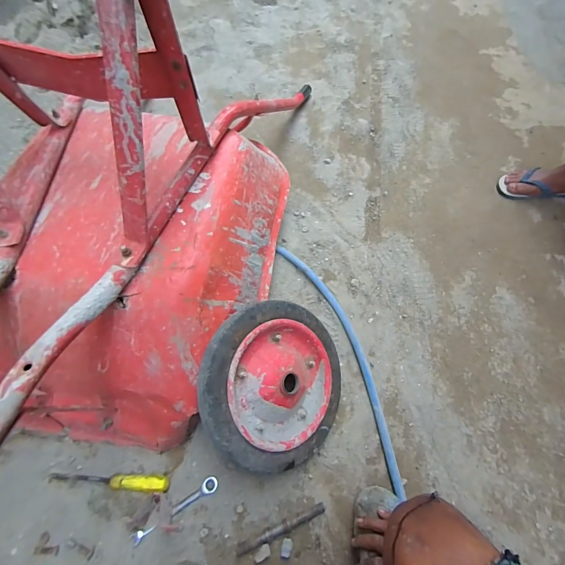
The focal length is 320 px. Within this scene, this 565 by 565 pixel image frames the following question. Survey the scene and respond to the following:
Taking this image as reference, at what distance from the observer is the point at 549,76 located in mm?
1255

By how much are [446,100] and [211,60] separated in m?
0.887

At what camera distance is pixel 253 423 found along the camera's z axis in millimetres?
552

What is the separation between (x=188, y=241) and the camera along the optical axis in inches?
21.73

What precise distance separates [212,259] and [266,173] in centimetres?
30.9

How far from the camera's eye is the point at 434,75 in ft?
4.063

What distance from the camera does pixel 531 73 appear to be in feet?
4.196

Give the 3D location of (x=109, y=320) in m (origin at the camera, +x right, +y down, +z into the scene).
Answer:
(-0.276, 0.061, 0.512)

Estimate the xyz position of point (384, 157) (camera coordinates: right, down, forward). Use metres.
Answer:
(0.330, -0.406, 1.037)

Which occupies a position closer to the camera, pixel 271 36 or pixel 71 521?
pixel 71 521

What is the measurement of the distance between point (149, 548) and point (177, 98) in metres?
0.759

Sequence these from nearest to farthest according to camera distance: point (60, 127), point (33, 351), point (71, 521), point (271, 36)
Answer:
point (33, 351)
point (71, 521)
point (60, 127)
point (271, 36)

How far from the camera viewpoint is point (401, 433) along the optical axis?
0.655 meters

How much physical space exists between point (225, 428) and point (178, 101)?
53.3 cm

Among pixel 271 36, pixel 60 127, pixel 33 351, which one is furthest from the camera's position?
pixel 271 36

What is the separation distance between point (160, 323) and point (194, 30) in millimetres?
1349

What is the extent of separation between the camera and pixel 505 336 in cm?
76.4

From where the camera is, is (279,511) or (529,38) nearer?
(279,511)

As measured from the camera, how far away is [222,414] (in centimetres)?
50.3

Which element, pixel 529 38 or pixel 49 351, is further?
pixel 529 38

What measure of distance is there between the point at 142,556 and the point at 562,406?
87.5 cm

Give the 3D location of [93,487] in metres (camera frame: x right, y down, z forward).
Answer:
(-0.345, 0.374, 0.585)

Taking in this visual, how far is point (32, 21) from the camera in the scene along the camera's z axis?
3.409 ft
